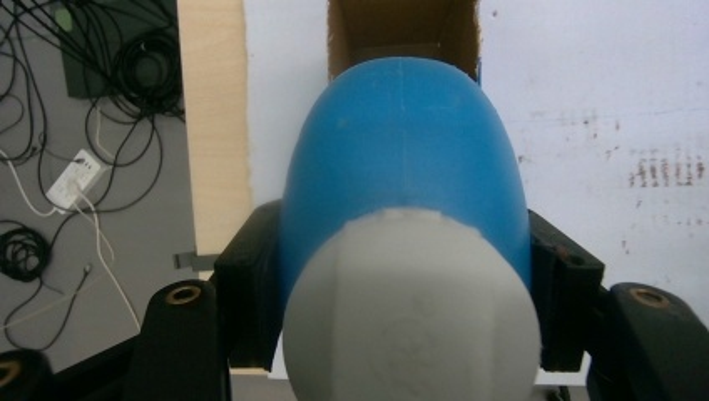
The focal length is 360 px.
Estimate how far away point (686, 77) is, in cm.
36.8
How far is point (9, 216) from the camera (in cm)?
121.9
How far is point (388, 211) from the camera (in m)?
0.063
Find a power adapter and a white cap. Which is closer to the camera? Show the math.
Power adapter: at (72, 177), depth ~ 117.8 cm
White cap: at (410, 313), depth ~ 5.2 cm
Depths: 5.2 < 117.8
Answer: white cap
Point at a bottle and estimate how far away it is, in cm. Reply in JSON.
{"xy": [405, 159], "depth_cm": 6.5}
